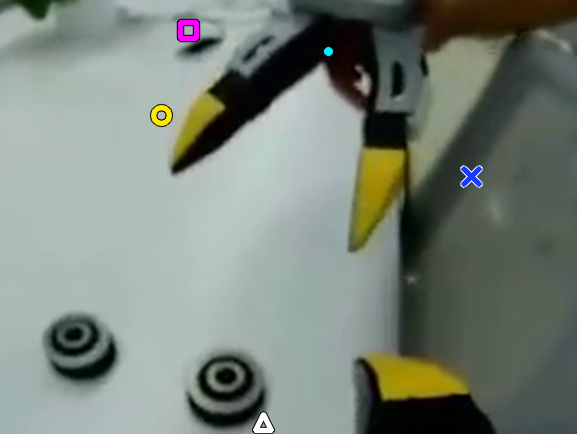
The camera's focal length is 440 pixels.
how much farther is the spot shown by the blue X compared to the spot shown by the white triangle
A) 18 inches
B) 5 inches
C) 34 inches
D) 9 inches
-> B
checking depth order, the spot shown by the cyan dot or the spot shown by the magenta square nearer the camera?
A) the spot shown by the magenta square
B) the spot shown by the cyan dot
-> B
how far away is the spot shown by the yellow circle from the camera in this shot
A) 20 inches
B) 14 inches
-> A
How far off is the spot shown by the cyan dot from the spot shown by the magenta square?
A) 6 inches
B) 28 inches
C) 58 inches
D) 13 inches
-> B
